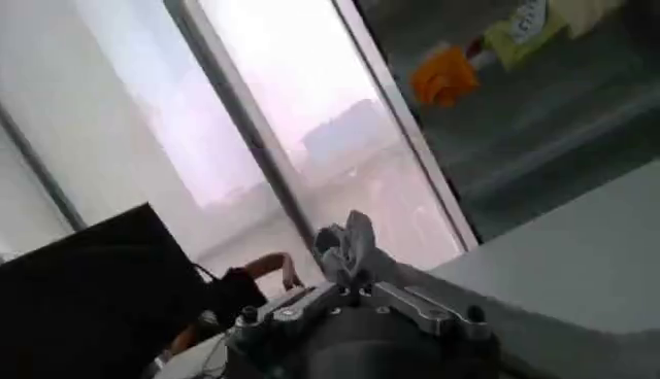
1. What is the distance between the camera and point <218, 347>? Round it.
3 feet
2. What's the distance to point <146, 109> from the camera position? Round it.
6 feet
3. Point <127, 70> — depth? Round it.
6 feet
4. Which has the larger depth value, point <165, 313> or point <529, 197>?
point <529, 197>
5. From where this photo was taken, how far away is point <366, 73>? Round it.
5 feet
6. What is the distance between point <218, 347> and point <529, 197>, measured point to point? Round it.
4 feet
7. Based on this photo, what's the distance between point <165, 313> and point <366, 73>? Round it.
4 feet
